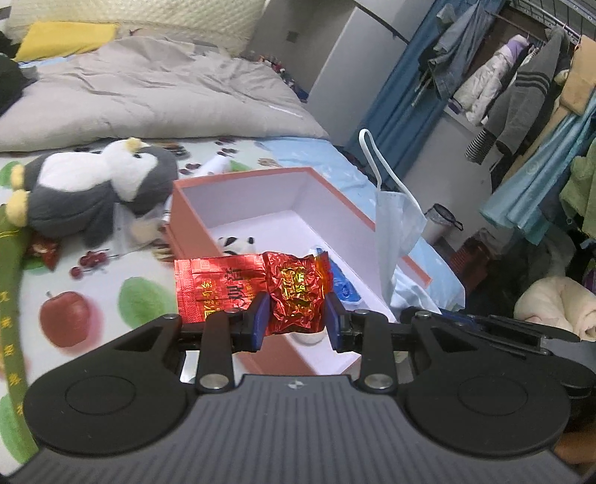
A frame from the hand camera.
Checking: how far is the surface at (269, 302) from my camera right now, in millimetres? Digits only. 143
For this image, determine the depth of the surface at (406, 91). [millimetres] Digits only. 2047
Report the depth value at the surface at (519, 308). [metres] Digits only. 1.025
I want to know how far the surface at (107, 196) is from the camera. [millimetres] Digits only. 359
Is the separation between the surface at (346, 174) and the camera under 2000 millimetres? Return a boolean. true
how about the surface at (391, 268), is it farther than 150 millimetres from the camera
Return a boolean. true
